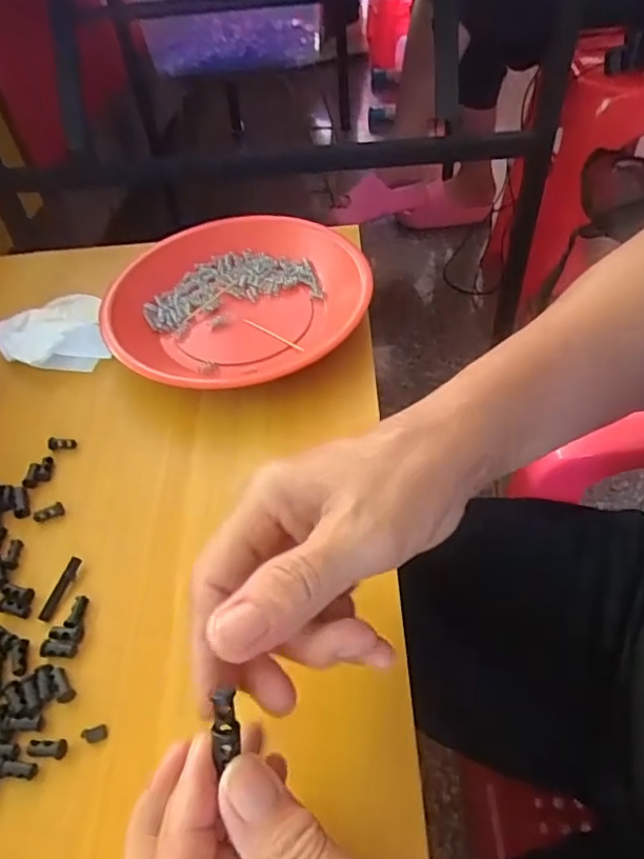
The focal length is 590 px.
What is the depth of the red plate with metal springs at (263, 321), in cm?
44.5
